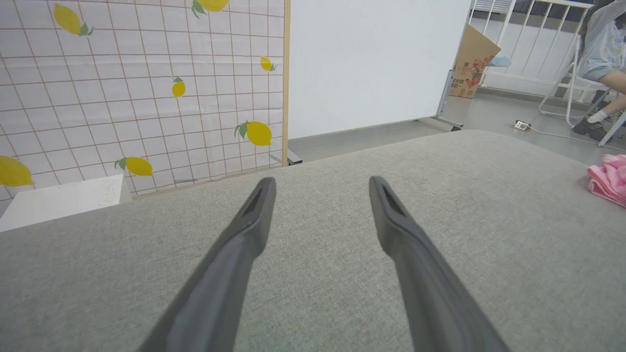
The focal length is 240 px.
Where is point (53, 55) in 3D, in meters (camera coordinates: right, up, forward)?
(-0.493, 0.214, 0.438)

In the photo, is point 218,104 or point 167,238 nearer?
point 167,238

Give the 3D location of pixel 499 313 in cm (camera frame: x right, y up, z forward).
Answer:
(11.8, -9.1, 14.3)

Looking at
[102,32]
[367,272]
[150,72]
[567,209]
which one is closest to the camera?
[367,272]

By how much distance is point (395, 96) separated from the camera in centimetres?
122.0

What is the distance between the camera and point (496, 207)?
0.802 feet

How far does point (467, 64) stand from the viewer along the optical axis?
223.8 centimetres

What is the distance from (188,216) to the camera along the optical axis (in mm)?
200

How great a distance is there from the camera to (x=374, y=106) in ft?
3.865

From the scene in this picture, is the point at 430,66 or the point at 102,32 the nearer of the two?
the point at 102,32

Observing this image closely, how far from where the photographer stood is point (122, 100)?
531mm

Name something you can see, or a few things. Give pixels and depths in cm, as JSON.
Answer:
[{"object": "lemon-print screen", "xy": [147, 88], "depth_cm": 54.4}]

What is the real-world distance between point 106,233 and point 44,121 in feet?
1.695

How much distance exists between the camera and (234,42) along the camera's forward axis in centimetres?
58.8

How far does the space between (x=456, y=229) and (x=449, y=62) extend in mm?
1420

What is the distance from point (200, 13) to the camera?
0.529 m

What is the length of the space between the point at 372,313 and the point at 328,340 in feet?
0.099

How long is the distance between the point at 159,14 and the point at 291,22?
0.437m
